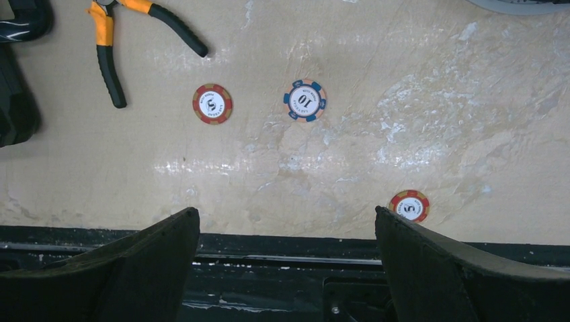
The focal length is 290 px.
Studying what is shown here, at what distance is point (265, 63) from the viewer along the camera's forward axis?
270 millimetres

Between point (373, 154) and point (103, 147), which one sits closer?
point (373, 154)

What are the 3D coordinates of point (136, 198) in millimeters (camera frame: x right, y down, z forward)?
(-179, 40, 338)

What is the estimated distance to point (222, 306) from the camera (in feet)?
1.208

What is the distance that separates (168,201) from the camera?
334mm

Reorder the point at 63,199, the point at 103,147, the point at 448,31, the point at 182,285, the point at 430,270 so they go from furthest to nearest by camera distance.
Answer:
the point at 63,199, the point at 103,147, the point at 448,31, the point at 182,285, the point at 430,270

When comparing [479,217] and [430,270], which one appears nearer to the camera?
[430,270]

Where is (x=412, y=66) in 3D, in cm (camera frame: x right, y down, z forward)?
(10.8, -8.7, 25.6)

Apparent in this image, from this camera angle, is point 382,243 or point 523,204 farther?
point 523,204

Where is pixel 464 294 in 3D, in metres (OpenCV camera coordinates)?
(0.043, 0.032, 0.071)

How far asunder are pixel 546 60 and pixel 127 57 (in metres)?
0.377

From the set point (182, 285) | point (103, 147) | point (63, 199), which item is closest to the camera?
point (182, 285)

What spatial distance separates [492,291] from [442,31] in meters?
0.245

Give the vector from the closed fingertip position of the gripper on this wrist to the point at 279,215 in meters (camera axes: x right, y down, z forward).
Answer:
(-0.010, 0.029, 0.174)

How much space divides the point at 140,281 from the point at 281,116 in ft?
0.712

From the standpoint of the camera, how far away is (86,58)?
11.36 inches

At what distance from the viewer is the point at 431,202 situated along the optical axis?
296mm

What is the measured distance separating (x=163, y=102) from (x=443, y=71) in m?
0.267

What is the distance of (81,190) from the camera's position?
344 millimetres

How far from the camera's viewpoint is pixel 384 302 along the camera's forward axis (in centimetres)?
33.2

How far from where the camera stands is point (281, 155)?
0.299 m

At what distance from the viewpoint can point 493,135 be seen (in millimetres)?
267

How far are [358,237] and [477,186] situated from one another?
12.9 cm

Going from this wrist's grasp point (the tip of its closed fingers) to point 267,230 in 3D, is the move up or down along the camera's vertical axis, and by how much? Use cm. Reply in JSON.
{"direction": "down", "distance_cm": 4.8}

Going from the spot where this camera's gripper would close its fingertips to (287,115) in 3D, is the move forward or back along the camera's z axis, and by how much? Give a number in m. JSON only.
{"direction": "forward", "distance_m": 0.136}

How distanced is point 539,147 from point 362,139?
16.0 cm

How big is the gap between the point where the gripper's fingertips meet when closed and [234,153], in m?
0.170
